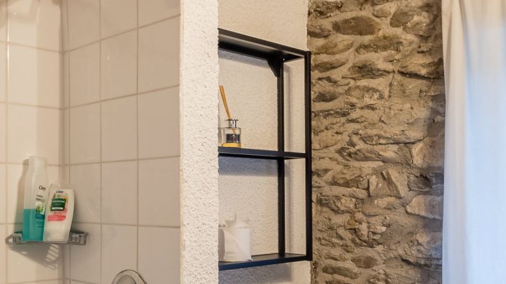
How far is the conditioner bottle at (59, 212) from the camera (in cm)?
146.2
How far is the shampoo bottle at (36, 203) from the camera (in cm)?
146.7
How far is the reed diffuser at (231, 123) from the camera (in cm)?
188.8
